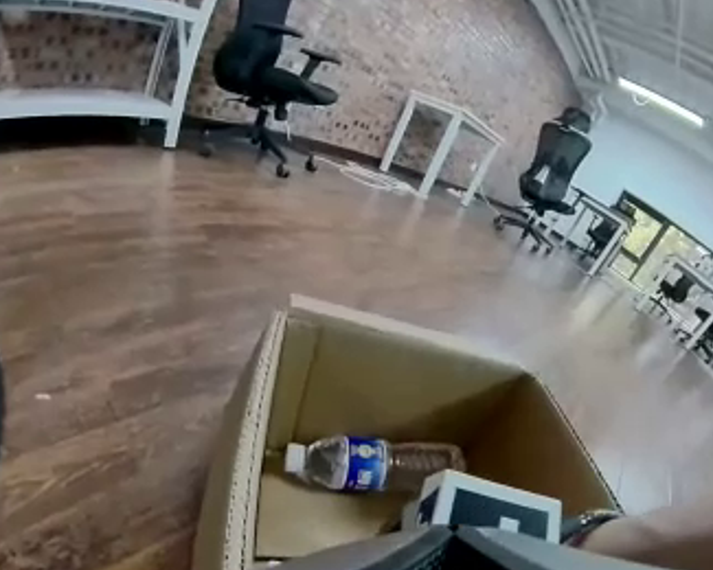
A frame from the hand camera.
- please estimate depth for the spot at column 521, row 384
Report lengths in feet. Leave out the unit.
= 1.2
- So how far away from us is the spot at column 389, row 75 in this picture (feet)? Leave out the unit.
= 8.8
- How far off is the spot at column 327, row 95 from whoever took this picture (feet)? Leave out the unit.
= 5.5
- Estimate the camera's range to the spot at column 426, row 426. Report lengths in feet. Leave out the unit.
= 1.3
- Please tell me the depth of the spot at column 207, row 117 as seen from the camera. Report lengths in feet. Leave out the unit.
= 6.8
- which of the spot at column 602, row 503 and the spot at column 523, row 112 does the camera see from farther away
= spot at column 523, row 112
